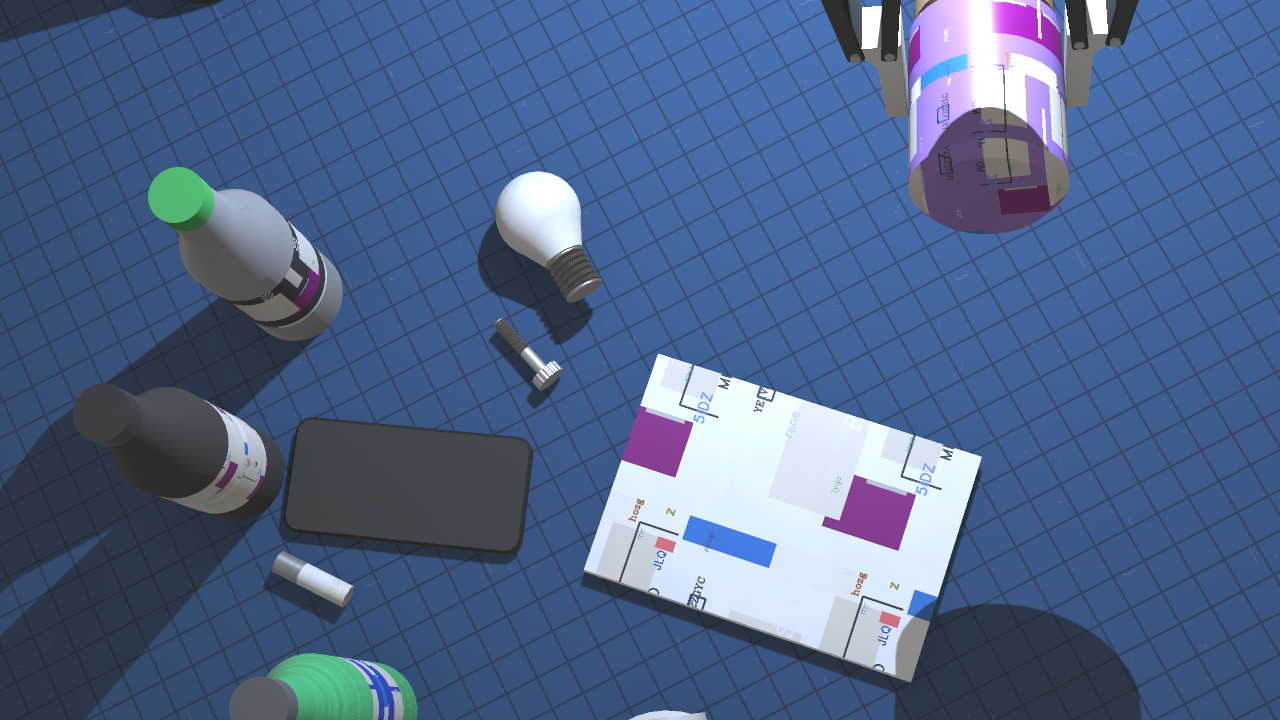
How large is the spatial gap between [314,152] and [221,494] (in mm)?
248

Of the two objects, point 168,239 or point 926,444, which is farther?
point 168,239

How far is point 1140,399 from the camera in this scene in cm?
115.0

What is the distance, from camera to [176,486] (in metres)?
1.049

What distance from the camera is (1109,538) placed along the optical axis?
1.136 m

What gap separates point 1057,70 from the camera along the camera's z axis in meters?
0.857

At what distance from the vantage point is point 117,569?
3.901 ft

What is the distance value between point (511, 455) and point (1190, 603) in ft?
1.362

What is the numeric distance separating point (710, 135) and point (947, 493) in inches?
10.64

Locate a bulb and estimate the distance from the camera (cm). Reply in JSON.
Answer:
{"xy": [547, 230], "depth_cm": 115.6}

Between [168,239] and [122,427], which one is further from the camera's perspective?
[168,239]

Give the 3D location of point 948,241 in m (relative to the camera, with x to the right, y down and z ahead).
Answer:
(0.191, -0.073, 1.179)

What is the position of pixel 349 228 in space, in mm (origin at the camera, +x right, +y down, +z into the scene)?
(-186, -84, 1217)

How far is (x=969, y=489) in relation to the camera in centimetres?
114.0

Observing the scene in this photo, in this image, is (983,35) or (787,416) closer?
(983,35)

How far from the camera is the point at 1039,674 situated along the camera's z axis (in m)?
1.125

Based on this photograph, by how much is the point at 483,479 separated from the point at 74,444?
0.265m

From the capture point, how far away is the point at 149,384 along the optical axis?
3.970 ft

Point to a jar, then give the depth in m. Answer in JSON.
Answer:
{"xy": [986, 113], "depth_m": 0.827}
